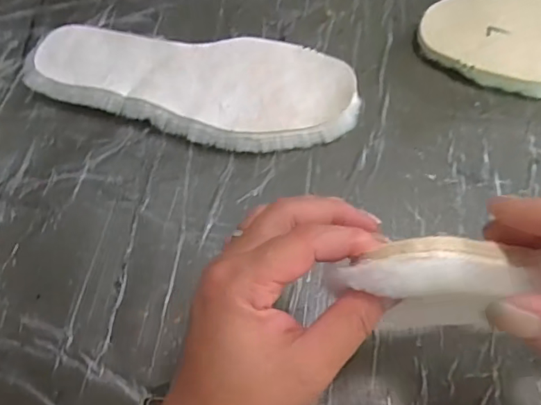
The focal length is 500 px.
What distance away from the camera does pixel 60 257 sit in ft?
1.280

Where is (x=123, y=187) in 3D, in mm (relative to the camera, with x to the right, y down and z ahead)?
(-123, -12, 416)

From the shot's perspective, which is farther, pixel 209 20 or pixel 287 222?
pixel 209 20

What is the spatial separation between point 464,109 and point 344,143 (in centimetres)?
11.0

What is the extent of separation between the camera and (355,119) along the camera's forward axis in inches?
16.79

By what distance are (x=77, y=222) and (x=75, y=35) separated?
17.6 cm

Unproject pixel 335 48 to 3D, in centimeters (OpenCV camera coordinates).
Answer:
(6.1, -14.4, 46.7)

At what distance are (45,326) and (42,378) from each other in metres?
0.037

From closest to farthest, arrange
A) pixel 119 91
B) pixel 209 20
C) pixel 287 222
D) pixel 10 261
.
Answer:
pixel 287 222
pixel 10 261
pixel 119 91
pixel 209 20

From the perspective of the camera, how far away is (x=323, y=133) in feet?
1.382

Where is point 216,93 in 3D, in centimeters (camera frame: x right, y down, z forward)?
(-4.7, -9.3, 42.9)

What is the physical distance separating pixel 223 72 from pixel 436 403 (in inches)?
12.30

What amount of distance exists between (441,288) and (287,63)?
0.956 feet

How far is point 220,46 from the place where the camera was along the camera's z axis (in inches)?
17.69

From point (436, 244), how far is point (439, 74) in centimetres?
28.9

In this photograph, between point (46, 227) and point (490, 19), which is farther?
point (490, 19)

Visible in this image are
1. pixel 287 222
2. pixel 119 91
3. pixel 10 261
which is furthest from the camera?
pixel 119 91

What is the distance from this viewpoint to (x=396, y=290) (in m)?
0.203

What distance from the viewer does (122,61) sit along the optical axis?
0.441m

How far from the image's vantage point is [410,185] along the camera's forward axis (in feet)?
1.363

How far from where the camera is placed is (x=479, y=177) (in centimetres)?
41.3

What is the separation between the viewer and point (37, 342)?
36.0 centimetres

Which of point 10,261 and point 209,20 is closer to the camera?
point 10,261
